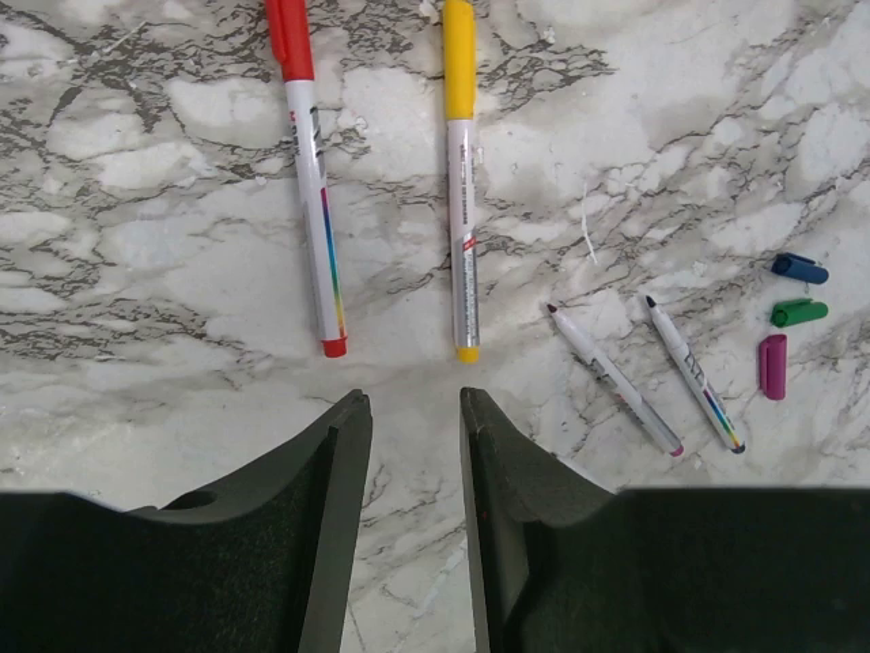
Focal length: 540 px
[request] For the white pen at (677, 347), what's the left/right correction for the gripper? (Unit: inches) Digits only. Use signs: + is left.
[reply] -5.3
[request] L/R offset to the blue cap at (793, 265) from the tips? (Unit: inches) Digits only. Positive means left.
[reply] -8.4
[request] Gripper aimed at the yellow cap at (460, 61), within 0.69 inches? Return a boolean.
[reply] false
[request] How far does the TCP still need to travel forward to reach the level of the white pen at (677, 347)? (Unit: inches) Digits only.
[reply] 3.7
